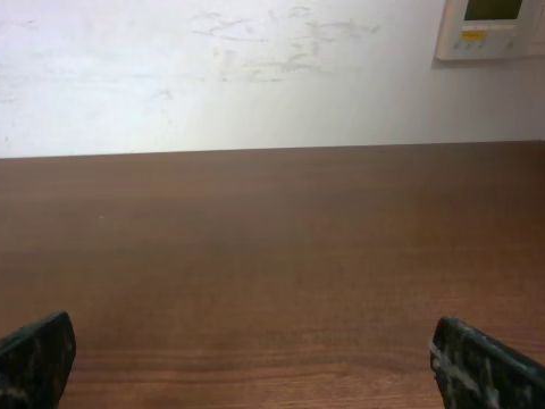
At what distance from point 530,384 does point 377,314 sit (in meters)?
0.27

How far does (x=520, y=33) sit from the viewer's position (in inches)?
22.20

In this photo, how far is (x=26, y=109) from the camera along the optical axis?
548 mm

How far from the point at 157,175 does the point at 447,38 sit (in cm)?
47.6

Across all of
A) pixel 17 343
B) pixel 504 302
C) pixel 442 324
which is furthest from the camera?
pixel 504 302

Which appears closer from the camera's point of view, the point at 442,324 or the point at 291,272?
the point at 442,324

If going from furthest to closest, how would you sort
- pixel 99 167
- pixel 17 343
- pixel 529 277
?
pixel 99 167 → pixel 529 277 → pixel 17 343

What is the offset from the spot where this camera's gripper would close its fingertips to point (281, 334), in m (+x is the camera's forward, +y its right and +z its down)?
(0.205, 0.011, 0.071)

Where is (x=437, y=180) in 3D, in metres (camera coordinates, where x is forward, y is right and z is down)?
(0.536, 0.235, -0.035)

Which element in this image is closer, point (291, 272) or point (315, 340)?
point (315, 340)

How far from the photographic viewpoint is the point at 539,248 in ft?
1.33

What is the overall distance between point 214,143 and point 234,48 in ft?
0.51

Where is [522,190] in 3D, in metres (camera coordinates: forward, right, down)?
(0.513, 0.340, -0.019)

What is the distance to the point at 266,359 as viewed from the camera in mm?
279

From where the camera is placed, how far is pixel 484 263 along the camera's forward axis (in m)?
0.38

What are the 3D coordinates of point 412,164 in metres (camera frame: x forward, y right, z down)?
(0.580, 0.216, -0.062)

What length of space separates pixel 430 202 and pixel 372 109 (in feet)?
0.67

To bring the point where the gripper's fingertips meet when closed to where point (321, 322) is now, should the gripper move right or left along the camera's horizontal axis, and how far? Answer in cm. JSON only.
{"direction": "right", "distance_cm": 4.6}

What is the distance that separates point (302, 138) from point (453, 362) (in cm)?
55.6

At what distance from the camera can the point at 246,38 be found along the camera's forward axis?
532 mm

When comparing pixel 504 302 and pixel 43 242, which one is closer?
pixel 504 302

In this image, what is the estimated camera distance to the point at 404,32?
552 millimetres

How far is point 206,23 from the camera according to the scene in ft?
1.69

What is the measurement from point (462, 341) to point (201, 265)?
0.31 metres

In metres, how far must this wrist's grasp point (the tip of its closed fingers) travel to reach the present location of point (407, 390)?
0.22

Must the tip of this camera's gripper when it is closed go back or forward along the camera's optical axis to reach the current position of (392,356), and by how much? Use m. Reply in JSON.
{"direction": "forward", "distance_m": 0.191}

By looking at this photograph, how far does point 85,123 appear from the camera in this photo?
57.0cm
